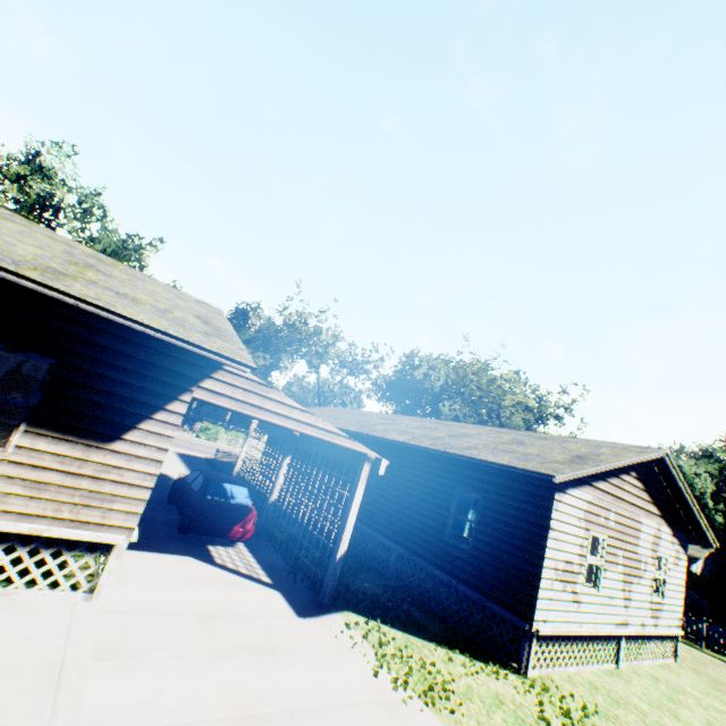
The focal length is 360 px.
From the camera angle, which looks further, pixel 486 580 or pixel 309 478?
pixel 309 478

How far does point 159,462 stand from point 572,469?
9.06m

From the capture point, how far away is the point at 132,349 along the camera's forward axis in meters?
6.51

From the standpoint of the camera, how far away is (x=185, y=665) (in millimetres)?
5312

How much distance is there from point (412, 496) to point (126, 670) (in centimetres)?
954

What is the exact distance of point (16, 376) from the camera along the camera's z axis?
13000 mm

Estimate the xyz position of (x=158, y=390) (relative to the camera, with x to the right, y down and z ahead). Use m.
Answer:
(-3.79, 0.51, 6.71)

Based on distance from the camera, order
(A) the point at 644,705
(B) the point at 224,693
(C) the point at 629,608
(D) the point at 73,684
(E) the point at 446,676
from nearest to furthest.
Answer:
(D) the point at 73,684 → (B) the point at 224,693 → (E) the point at 446,676 → (A) the point at 644,705 → (C) the point at 629,608

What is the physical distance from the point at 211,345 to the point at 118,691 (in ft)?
15.6

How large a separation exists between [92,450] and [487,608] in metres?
9.92

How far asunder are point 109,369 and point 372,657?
7.35 m

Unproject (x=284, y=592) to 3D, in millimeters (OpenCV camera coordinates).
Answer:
(-1897, 5527, 8734)

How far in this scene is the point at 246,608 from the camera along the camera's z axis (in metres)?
7.45

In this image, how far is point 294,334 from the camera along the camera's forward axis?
50.7 meters

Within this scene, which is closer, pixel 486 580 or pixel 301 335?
pixel 486 580

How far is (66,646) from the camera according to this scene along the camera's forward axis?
16.3 feet

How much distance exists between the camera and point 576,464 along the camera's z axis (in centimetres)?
928

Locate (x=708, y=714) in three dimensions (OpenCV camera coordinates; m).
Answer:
(9.10, 9.25, 9.56)

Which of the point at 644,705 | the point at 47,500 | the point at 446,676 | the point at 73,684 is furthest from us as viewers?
the point at 644,705

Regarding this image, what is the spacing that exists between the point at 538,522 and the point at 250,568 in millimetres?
7562

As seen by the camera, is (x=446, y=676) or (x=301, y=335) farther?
(x=301, y=335)

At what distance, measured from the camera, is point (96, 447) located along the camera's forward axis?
6.18 m

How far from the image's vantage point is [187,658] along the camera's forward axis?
5.46 metres
